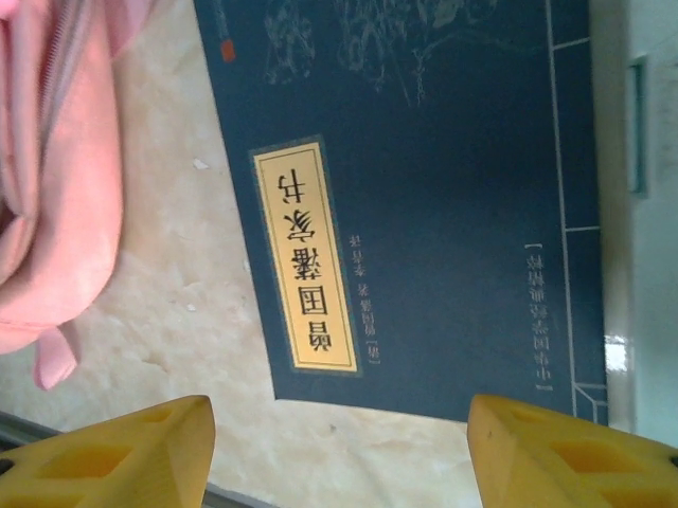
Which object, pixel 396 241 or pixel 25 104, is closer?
pixel 396 241

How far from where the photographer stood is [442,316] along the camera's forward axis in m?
0.144

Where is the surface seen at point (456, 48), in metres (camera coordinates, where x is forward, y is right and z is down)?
(0.120, 0.034, -0.061)

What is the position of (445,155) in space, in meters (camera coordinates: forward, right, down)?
(0.129, 0.033, -0.032)

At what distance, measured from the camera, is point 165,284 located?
23.7 centimetres

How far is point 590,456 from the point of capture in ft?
0.235

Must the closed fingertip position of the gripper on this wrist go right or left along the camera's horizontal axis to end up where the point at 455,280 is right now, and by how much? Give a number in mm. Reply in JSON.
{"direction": "right", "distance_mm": 38}

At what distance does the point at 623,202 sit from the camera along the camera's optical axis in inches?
4.29

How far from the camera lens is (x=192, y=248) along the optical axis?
21.8 centimetres

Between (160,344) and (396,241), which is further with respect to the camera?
(160,344)

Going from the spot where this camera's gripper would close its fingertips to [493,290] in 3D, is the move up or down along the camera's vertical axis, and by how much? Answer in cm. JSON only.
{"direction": "up", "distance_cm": 2.5}

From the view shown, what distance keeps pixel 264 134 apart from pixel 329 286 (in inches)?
2.52

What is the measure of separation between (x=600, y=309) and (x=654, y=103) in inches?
2.22

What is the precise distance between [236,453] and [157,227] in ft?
0.457

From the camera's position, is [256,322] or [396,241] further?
[256,322]

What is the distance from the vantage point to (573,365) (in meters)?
0.126

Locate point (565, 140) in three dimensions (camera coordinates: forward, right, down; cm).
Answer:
(11.2, 6.1, -3.2)

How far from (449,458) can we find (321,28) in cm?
17.0

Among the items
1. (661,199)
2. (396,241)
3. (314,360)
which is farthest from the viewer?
(314,360)

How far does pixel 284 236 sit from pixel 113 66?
0.137 meters

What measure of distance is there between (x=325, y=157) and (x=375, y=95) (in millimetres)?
28

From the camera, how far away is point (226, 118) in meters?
0.167

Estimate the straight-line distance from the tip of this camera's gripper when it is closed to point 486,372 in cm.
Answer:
6.8

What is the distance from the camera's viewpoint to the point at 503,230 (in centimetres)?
12.6

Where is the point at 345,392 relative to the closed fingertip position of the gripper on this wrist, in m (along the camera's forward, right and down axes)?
(0.080, 0.002, 0.020)

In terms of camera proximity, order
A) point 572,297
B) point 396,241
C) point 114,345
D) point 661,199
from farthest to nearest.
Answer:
1. point 114,345
2. point 396,241
3. point 572,297
4. point 661,199

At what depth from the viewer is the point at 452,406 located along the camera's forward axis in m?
0.150
